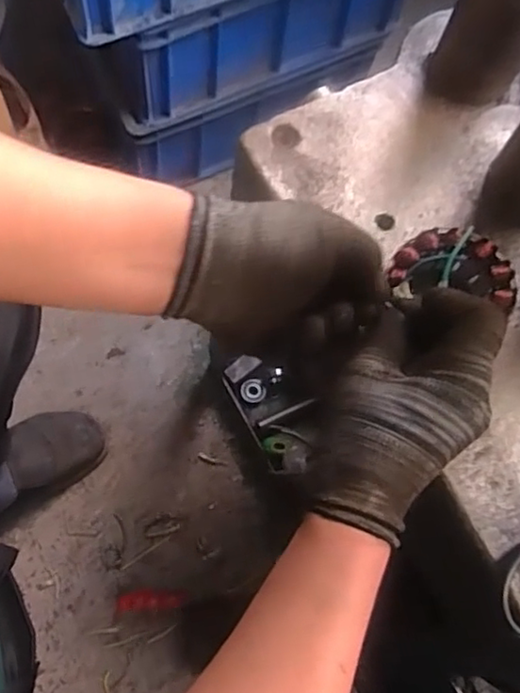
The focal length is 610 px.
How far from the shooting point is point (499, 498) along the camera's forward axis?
422 mm

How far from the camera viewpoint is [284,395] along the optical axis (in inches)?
35.29

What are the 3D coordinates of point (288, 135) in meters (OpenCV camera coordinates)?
(0.014, -0.149, 0.527)

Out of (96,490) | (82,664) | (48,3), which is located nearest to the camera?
(82,664)

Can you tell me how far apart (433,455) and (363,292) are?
0.346ft

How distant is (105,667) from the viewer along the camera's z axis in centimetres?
71.5

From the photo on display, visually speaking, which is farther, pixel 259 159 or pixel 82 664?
pixel 82 664

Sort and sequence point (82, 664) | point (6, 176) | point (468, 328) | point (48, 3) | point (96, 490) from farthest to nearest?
1. point (48, 3)
2. point (96, 490)
3. point (82, 664)
4. point (468, 328)
5. point (6, 176)

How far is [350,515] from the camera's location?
33.3cm

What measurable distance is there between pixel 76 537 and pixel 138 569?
0.323ft

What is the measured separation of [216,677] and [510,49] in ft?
1.53

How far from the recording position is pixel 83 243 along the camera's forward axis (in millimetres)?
333

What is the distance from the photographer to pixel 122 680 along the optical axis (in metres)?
0.71

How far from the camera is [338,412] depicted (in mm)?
356

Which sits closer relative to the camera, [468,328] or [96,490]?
[468,328]

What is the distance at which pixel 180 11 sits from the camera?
2.527 feet

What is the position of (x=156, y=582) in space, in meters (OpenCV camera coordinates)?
(-0.144, 0.331, 0.770)

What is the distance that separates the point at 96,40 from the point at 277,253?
1.665 feet

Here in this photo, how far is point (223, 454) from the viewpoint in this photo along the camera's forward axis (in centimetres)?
85.7

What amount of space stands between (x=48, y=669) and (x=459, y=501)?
0.59 metres

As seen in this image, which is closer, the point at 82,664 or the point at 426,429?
the point at 426,429

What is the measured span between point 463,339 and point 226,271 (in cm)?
13.4

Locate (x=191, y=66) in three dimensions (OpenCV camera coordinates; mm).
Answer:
(-98, -325, 850)
